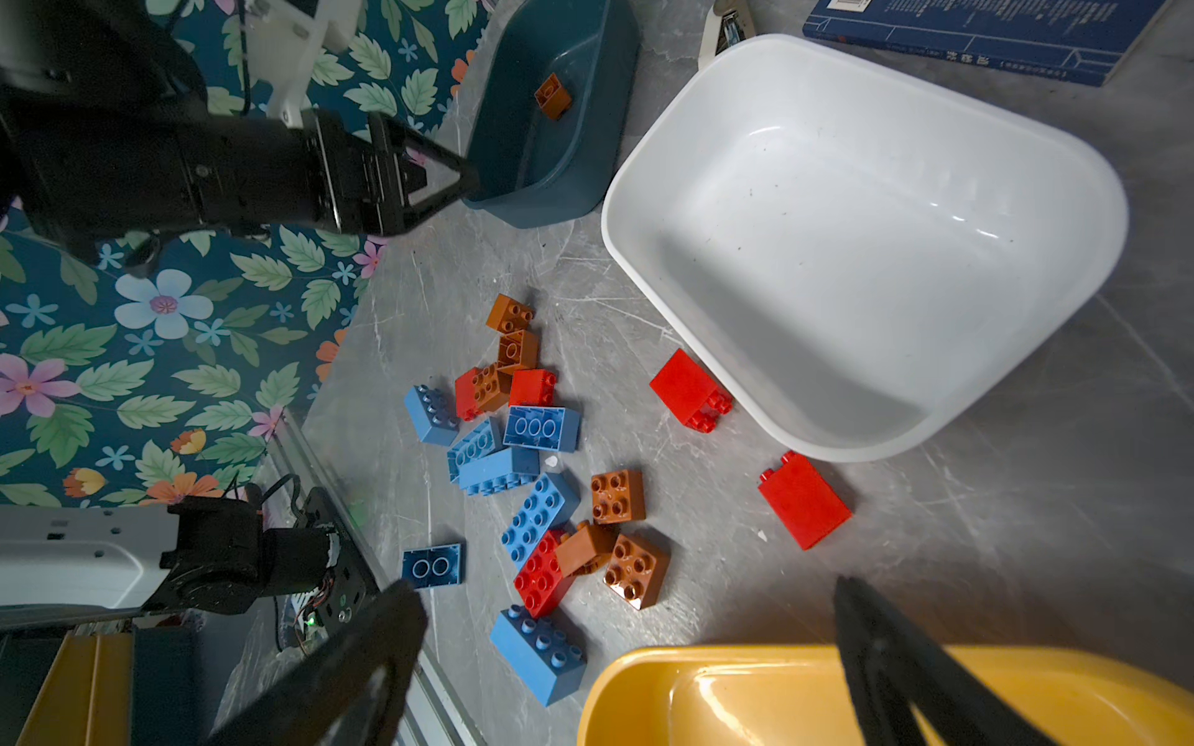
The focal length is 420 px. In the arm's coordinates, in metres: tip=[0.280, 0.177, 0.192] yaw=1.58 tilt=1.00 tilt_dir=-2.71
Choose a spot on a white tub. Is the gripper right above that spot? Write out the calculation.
White tub: pixel (841, 225)
Where the gripper would land: (796, 569)
Offset right in the picture ≈ 0.061 m
Offset up in the picture ≈ 0.188 m
Picture right, in the arm's axes = (cos(yaw), sin(yaw)) = (cos(1.58), sin(1.58)) = (-0.009, 1.000)
Picture up, in the arm's axes = (-sin(yaw), cos(yaw)) = (-1.000, -0.009)
Move = offset right · picture right + offset up · picture up = 0.061 · (-0.009, 1.000) + 0.188 · (-1.000, -0.009) = (-0.189, 0.059) m
Goal = tip + move = (0.280, 0.177) + (-0.189, 0.059) = (0.091, 0.236) m
Distance to move = √((-0.189)² + 0.059²) = 0.198 m
Lined up (within 0.02 m)? 0.198 ≥ 0.02, so no
